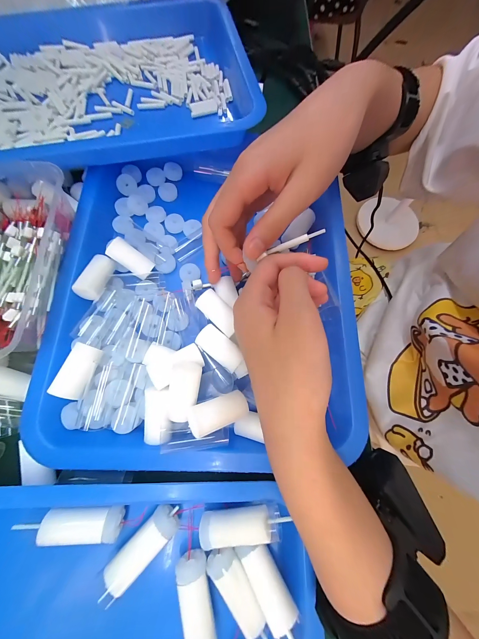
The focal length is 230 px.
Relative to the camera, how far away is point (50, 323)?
0.19 meters

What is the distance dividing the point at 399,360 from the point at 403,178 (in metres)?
0.24

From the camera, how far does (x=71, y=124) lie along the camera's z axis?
24.2cm

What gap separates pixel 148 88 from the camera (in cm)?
27.0

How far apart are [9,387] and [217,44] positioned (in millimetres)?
471

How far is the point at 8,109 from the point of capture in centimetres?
25.4

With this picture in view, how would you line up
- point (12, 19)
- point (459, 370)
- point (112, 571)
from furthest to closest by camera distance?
point (12, 19), point (459, 370), point (112, 571)

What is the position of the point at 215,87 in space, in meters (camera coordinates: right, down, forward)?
(-0.029, -0.276, 0.271)

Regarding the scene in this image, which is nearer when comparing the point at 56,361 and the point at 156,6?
the point at 56,361

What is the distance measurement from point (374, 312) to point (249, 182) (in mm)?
340

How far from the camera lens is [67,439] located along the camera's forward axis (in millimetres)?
166

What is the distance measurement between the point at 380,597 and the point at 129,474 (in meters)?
0.16

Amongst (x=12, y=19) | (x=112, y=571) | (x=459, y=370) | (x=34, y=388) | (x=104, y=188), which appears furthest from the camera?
(x=12, y=19)

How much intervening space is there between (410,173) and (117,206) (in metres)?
0.35

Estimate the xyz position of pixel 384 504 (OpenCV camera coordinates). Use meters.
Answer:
(0.100, 0.128, 0.154)

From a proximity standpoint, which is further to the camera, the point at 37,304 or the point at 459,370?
the point at 459,370

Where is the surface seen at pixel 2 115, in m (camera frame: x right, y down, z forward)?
(-0.263, -0.226, 0.251)

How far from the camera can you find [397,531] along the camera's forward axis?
0.14 meters

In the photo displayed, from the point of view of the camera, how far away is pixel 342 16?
106.5 centimetres

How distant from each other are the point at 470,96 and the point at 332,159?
0.20 m

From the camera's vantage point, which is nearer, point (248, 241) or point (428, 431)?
point (248, 241)

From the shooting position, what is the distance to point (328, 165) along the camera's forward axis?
146 mm

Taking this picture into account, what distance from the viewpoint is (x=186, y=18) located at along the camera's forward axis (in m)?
0.30
